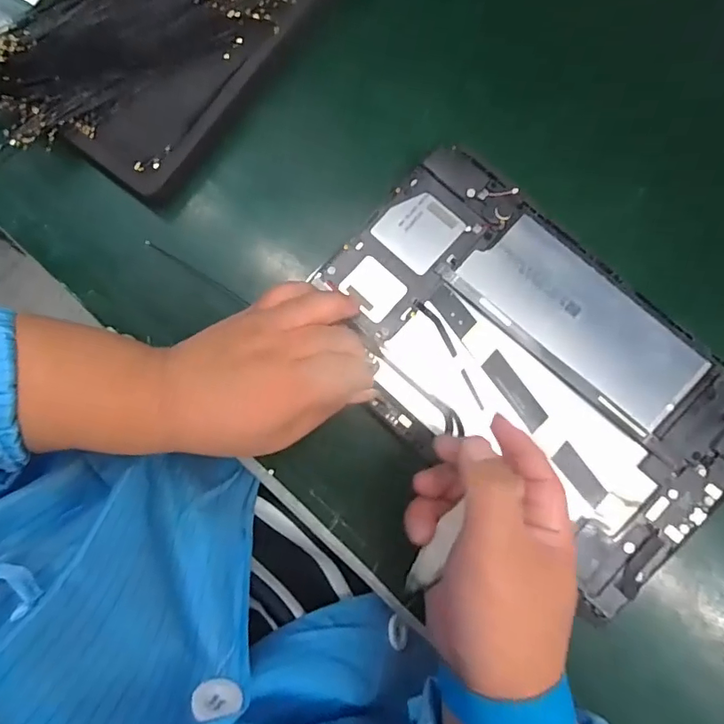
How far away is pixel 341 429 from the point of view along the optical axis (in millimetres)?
315

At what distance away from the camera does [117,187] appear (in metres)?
0.30

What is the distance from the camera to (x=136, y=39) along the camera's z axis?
0.984 ft

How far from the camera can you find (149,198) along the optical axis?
0.970 feet

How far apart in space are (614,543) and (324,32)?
0.35 meters

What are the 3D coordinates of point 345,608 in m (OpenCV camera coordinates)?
(-0.012, 0.143, 0.309)

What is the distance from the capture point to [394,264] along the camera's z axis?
297 mm

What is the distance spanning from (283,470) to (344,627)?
0.303ft

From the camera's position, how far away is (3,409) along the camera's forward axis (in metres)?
0.21

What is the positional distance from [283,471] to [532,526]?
5.83 inches

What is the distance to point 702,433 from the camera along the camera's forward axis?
0.30 metres

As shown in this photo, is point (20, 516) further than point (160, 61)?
No

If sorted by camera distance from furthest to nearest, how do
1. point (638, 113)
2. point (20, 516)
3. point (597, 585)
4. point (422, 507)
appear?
point (638, 113)
point (597, 585)
point (422, 507)
point (20, 516)

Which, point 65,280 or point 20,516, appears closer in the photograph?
point 20,516

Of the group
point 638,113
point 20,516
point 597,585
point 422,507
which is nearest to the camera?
point 20,516

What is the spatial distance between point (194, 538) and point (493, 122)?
629 mm

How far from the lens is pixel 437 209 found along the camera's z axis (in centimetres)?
29.9

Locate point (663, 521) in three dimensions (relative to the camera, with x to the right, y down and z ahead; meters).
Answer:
(0.157, 0.083, 0.295)

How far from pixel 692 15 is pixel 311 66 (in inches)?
18.39

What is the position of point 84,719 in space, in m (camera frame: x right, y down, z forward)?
(-0.093, 0.119, 0.168)

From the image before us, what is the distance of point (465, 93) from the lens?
0.66 meters

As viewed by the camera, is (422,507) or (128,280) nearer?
(422,507)

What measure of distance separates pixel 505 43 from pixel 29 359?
0.67 m
